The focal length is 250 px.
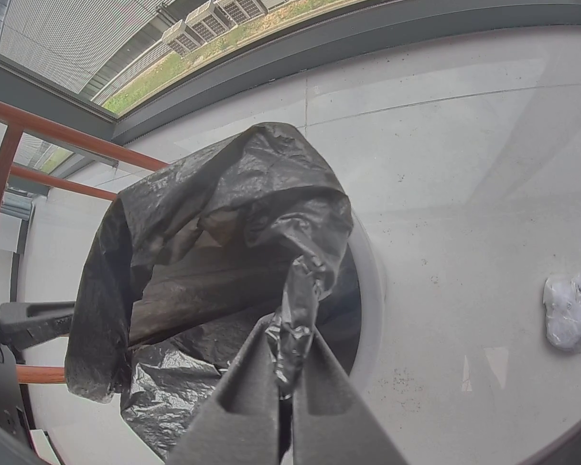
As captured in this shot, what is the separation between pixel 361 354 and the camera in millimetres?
126

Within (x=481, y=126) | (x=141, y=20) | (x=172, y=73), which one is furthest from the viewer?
(x=172, y=73)

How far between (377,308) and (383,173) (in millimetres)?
283

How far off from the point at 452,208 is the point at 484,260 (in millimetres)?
82

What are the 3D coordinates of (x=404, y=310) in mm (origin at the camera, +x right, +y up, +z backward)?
(156, -110, -323)

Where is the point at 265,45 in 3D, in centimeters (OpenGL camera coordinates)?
(-5.4, 40.2, -44.3)

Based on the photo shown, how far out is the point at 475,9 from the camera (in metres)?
0.246

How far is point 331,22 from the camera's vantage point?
1.217ft

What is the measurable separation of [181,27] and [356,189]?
518mm

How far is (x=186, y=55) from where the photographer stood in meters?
0.489

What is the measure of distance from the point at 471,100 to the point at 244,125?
0.453m

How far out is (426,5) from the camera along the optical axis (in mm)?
285

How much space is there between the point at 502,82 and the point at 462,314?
0.357 m

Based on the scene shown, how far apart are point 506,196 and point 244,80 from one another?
1.774 feet

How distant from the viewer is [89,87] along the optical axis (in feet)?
1.895

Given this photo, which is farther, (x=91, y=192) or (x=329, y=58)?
(x=91, y=192)

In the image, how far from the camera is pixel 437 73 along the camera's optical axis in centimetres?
32.4

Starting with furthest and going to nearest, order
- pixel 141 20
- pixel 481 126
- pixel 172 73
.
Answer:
pixel 172 73 > pixel 141 20 > pixel 481 126

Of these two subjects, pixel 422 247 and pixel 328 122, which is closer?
pixel 422 247

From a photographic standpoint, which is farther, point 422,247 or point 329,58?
point 329,58

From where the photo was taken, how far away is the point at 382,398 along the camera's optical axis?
31.7 centimetres

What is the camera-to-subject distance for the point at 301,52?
40.1 cm

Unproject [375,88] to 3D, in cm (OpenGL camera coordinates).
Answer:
(15.2, 24.8, -37.6)
